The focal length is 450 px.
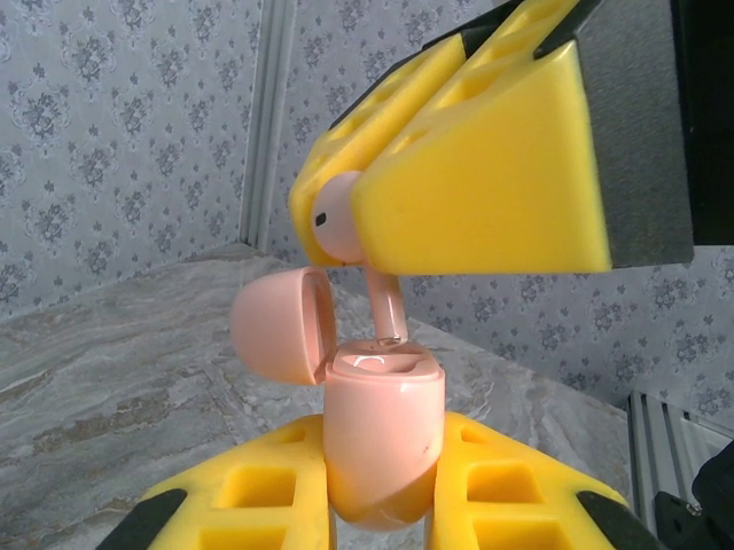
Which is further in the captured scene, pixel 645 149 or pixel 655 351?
pixel 655 351

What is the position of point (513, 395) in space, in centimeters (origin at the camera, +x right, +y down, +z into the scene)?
(19.1, 16.3, 60.9)

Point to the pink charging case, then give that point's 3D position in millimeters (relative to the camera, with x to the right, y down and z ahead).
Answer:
(384,425), at (2, 22, 67)

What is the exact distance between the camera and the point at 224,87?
0.727 m

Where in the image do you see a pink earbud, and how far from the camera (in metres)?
[335,224], 0.076 metres

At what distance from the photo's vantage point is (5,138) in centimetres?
48.0

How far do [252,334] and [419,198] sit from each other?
3.5 cm

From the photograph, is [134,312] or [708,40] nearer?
[708,40]

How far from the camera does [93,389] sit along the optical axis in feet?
1.508

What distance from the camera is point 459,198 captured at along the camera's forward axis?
6.7 cm

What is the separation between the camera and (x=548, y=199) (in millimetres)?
65

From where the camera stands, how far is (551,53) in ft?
0.205

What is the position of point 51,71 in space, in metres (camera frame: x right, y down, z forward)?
(-0.360, -0.228, 0.498)

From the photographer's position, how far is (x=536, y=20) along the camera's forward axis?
8.4cm

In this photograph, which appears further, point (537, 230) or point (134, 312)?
point (134, 312)

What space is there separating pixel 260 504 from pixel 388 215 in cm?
4.9

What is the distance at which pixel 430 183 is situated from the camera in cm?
6.6

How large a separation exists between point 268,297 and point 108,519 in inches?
15.03

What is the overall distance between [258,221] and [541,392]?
60.0 cm
